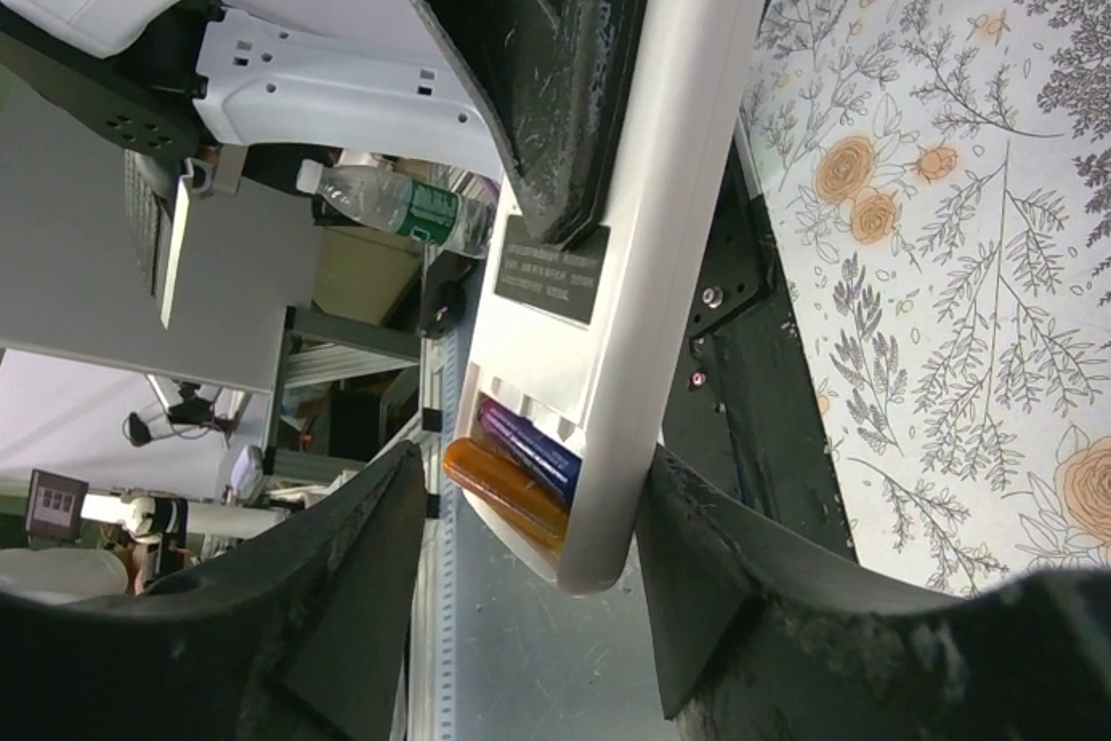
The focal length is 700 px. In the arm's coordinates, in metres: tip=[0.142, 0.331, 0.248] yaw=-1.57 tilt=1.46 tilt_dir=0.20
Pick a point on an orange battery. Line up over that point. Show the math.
Orange battery: pixel (483, 472)
Spot straight below the gripper: (527, 449)
Error right in the picture ≈ -0.006 m
Error up in the picture ≈ -0.005 m
Picture right, in the arm's axes = (cos(yaw), sin(yaw)) = (cos(-1.57), sin(-1.57)) = (0.001, -1.000)
Picture up, in the arm's axes = (-sin(yaw), cos(yaw)) = (1.000, 0.001)
Move = error right × picture right + error up × picture up = -0.006 × (0.001, -1.000) + (-0.005) × (1.000, 0.001) = (-0.005, 0.006) m
Goal = tip + move = (0.142, 0.331) + (-0.005, 0.006) = (0.137, 0.337) m
Length of the move = √((-0.005)² + 0.006²) = 0.008 m
Lined up before the move (within 0.02 m)? 0.008 < 0.02, so yes
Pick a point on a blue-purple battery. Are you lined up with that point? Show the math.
Blue-purple battery: pixel (550, 461)
Spot straight below the gripper: (527, 449)
Error right in the picture ≈ 0.017 m
Error up in the picture ≈ -0.009 m
Picture right, in the arm's axes = (cos(yaw), sin(yaw)) = (cos(-1.57), sin(-1.57)) = (0.001, -1.000)
Picture up, in the arm's axes = (-sin(yaw), cos(yaw)) = (1.000, 0.001)
Move = error right × picture right + error up × picture up = 0.017 × (0.001, -1.000) + (-0.009) × (1.000, 0.001) = (-0.009, -0.017) m
Goal = tip + move = (0.142, 0.331) + (-0.009, -0.017) = (0.133, 0.314) m
Length of the move = √((-0.009)² + (-0.017)²) = 0.019 m
Lined up (within 0.02 m)? 0.019 < 0.02, so yes
